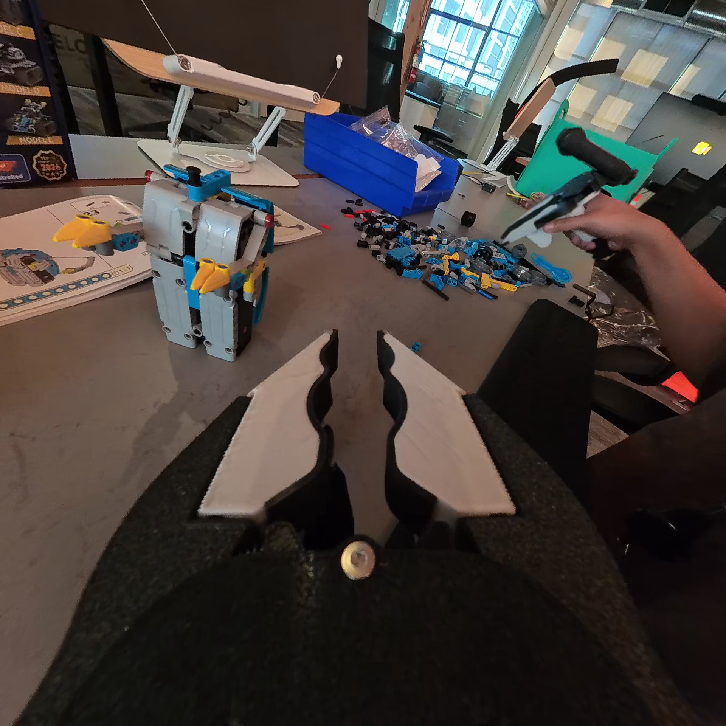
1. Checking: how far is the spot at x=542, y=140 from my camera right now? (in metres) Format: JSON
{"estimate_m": 1.2}
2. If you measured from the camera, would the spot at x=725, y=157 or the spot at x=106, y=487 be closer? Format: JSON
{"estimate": "spot at x=106, y=487"}
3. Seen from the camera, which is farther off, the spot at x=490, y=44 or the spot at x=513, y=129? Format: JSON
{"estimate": "spot at x=490, y=44"}
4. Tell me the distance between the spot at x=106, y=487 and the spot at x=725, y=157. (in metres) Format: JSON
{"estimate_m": 6.8}
